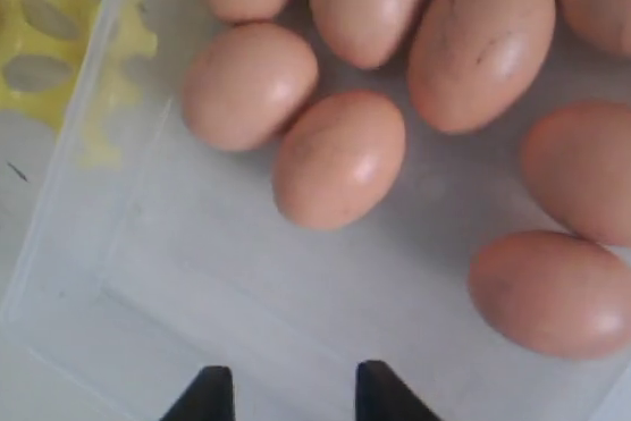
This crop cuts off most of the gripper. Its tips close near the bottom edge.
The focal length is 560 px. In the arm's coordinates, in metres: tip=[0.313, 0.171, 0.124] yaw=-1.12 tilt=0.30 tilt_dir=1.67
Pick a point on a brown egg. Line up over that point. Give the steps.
Brown egg: at (478, 53)
Spot straight below the gripper: (373, 251)
Error right in the image ~ 0.034 m
Error up in the image ~ 0.079 m
Image right, in the arm's axes = (cos(yaw), sin(yaw)) = (cos(-1.12), sin(-1.12)) = (0.436, -0.900)
Image up, in the arm's axes = (-sin(yaw), cos(yaw)) = (0.900, 0.436)
Move = error right * image right + error up * image up = 0.034 * (0.436, -0.900) + 0.079 * (0.900, 0.436) = (0.086, 0.004) m
Goal = tip + move = (0.313, 0.171) + (0.086, 0.004) = (0.399, 0.175) m
Length of the move = sqrt(0.086**2 + 0.004**2) = 0.086 m
Lined up to begin with (within 0.02 m)? 0.086 >= 0.02, so no
